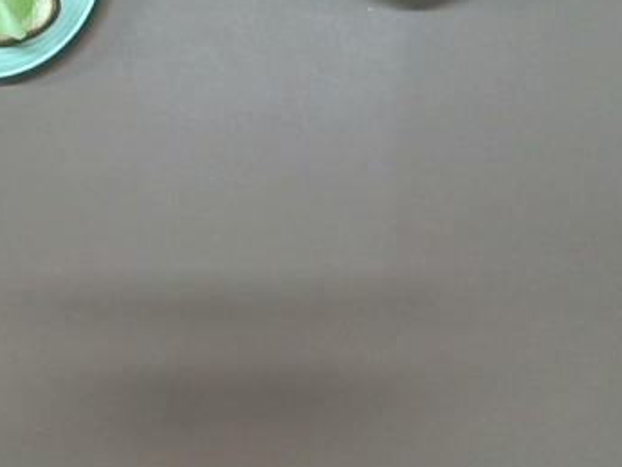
Operator: How far from the camera would you say the surface at (x=235, y=433) is (millimeters)? Reply in plain English.
Robot: Estimated at 598 millimetres.
Operator: Range to the surface at (x=190, y=49) (millimeters)? Reply in plain English.
Robot: About 557 millimetres from the camera.
Operator: What's the depth of the surface at (x=393, y=350) in this frame (millimeters)? Reply in plain English.
Robot: Estimated at 599 millimetres.
Operator: How far from the camera would you say the surface at (x=379, y=460) is (millimeters)? Reply in plain English.
Robot: I'd say 611 millimetres.
Operator: How far do you reckon the surface at (x=273, y=466) is from the surface at (x=379, y=460) (millimeters)? Reply in plain English.
Robot: It comes to 92 millimetres.
Operator: How far does the camera sit from the surface at (x=166, y=233) (millimeters)? Reply in plain English.
Robot: 572 millimetres.
